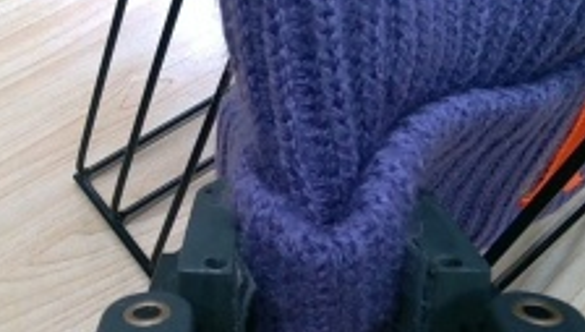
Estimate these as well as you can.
Q: From the viewpoint of this shot, is the point near 325,257 under 0.049 m away?
A: No.
Q: So how far away from us is the point at 110,199 in this picture? Answer in a sentence.
A: Relative to the camera, the point at 110,199 sits at a depth of 0.250 m.
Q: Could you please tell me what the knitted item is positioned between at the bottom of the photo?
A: Between the gripper's dark jaws
Q: Please identify which of the point at 562,118 and the point at 207,56 is nearest the camera. Answer in a sentence.
A: Of the point at 562,118 and the point at 207,56, the camera is closer to the point at 562,118.
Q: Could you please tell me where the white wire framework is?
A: The wire framework is actually black rather than white, and it can be seen on the left and right sides of the photo.
Q: Tell me the distance between the camera and the point at 531,317. Answer in a sentence.
A: In camera coordinates, the point at 531,317 has a depth of 0.070 m.
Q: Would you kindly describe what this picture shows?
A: A purple ribbed knitted item is bunched up between two dark gripper jaws, with black wire framework, a bit of something orange and a pale wood-grain surface around it.
